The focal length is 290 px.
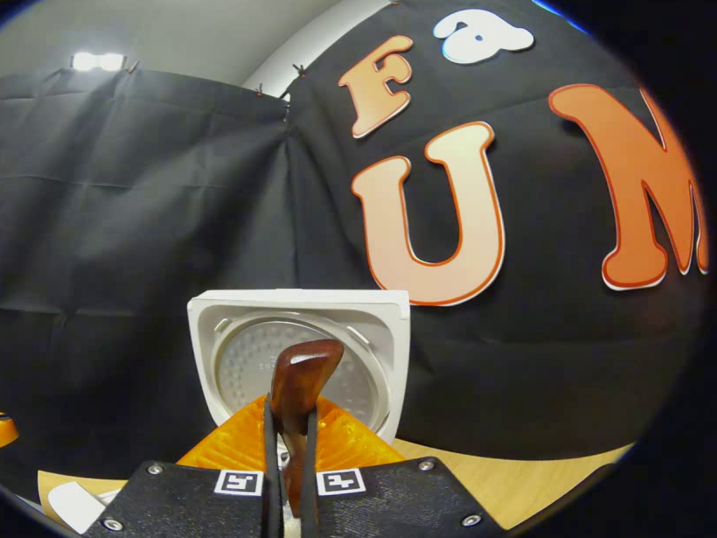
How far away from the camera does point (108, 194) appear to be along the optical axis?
0.54 m

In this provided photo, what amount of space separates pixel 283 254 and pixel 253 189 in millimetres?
275

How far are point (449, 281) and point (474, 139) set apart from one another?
0.808 ft

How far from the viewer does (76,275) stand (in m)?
0.48

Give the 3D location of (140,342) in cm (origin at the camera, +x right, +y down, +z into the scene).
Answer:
(-63.0, 25.8, 62.3)

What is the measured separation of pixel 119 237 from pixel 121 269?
0.10 metres

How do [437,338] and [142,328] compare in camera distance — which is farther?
[142,328]

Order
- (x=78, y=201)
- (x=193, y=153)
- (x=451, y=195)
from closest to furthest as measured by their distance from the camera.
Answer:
1. (x=451, y=195)
2. (x=78, y=201)
3. (x=193, y=153)

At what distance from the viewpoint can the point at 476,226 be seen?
38.1cm

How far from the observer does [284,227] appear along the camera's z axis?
33.81 inches

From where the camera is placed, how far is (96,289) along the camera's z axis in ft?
1.75

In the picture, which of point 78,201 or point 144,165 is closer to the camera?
point 78,201

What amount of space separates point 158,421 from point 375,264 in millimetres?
817

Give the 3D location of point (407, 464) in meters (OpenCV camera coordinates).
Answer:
(0.021, 0.070, 0.069)

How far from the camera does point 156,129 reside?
626 mm

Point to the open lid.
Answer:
(247, 356)

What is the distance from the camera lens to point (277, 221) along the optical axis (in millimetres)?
855

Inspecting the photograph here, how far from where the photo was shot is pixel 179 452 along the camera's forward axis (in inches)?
21.94
